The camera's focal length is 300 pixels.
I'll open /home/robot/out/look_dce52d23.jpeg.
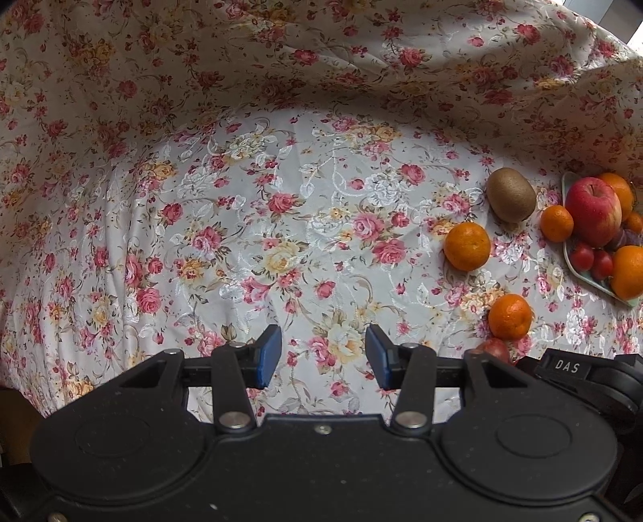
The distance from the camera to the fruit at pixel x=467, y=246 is 23.3 cm.
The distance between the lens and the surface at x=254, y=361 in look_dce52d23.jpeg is 10.1 cm.
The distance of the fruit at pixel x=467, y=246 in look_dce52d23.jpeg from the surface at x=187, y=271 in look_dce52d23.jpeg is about 25.0 cm.
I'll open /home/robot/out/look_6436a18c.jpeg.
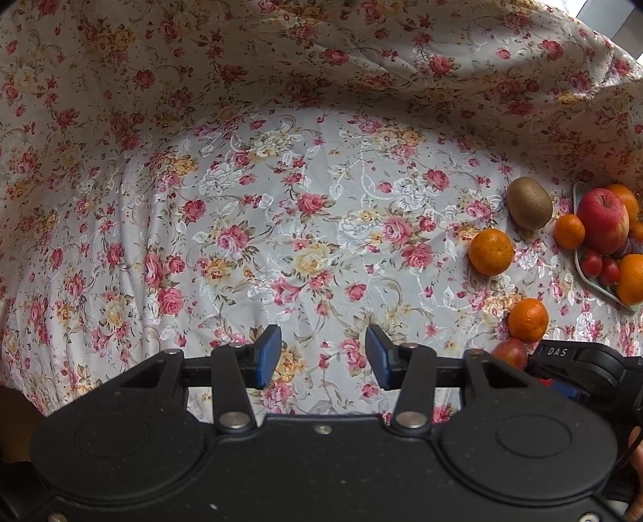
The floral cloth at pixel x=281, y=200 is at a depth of 27.3 cm.
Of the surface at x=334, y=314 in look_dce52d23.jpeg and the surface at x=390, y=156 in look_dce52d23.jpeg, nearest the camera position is the surface at x=334, y=314 in look_dce52d23.jpeg.
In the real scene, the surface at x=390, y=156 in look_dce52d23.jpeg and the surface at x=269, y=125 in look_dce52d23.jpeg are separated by 13.6 cm, point to point.
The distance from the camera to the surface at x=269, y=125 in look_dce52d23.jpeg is 30.4 cm.
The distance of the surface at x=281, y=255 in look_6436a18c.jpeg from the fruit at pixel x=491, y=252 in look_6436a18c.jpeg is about 18.6 cm.
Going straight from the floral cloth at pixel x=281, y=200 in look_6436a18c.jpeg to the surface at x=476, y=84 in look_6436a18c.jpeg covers 23.7 cm.
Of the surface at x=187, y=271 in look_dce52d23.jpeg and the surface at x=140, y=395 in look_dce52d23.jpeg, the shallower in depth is the surface at x=140, y=395 in look_dce52d23.jpeg.
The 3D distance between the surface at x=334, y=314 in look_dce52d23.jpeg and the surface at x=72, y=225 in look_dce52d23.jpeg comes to 33.4 cm.
